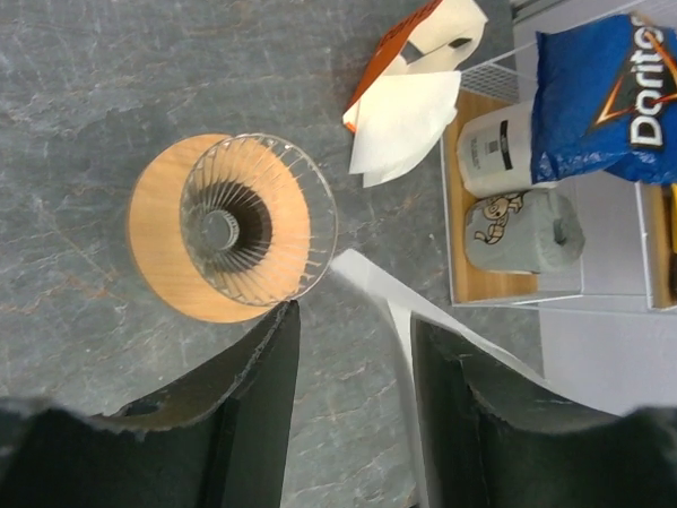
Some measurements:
Along the gripper's pointing direction, would the blue packet at pixel (643, 84) lie beyond a 190 mm advance? True or false? True.
The blue packet at pixel (643, 84) is on the left or the right of the end effector? Right.
